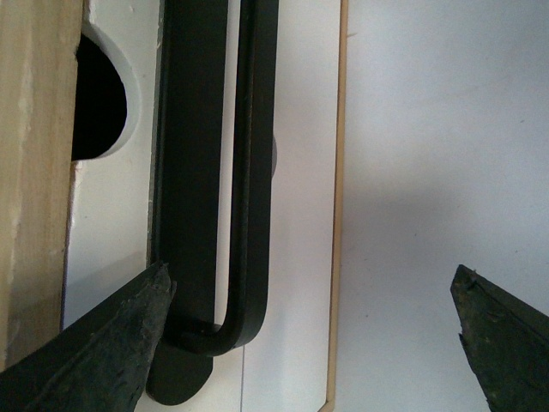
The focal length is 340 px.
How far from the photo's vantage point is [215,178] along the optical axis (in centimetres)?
12.3

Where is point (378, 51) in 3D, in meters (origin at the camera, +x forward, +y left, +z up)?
(0.246, -0.076, 0.115)

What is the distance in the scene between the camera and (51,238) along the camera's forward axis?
0.085 m

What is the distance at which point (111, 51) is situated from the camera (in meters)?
0.102

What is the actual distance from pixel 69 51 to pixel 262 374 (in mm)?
152

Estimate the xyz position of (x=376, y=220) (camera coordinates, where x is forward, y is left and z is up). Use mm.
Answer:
(242, -72, -7)

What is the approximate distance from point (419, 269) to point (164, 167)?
0.597 feet

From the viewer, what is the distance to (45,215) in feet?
0.275

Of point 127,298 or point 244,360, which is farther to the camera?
point 244,360

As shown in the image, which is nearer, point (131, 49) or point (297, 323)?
point (131, 49)

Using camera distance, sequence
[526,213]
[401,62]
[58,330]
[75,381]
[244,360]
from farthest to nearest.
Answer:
[401,62]
[526,213]
[244,360]
[58,330]
[75,381]

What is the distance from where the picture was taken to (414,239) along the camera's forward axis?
22.8 centimetres

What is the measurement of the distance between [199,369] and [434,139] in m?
0.196

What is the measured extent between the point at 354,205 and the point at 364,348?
102 millimetres

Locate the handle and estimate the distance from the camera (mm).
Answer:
(253, 172), 100 mm

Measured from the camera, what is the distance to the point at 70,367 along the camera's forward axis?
0.204 feet

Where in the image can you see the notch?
(94, 103)

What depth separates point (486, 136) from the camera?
8.18 inches

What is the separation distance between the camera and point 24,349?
0.081 metres
